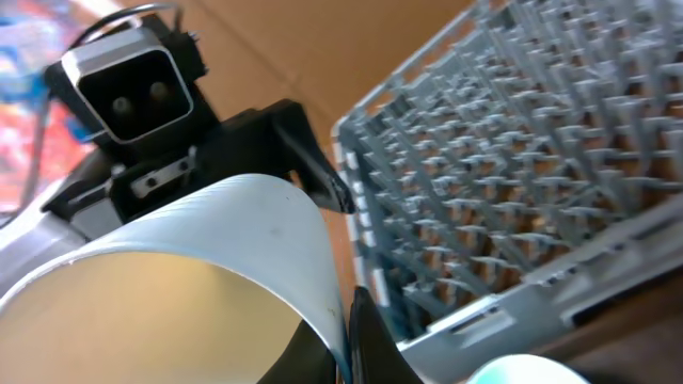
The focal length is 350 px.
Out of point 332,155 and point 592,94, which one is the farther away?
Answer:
point 332,155
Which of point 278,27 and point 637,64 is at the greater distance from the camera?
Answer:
point 278,27
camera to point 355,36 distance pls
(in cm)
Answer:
78.3
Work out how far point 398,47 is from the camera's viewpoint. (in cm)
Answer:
78.9
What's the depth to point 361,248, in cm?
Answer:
46.6
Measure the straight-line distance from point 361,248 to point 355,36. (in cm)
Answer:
53.1
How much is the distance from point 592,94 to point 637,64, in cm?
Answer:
5.0
